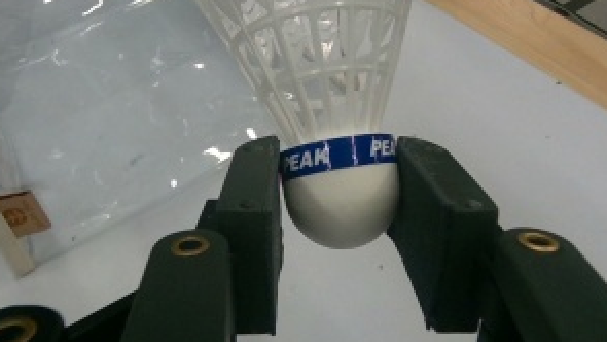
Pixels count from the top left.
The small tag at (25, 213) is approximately 1.8 cm in width.
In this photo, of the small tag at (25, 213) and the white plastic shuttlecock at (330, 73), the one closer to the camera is the white plastic shuttlecock.
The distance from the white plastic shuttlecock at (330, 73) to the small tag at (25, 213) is 20.2 cm.
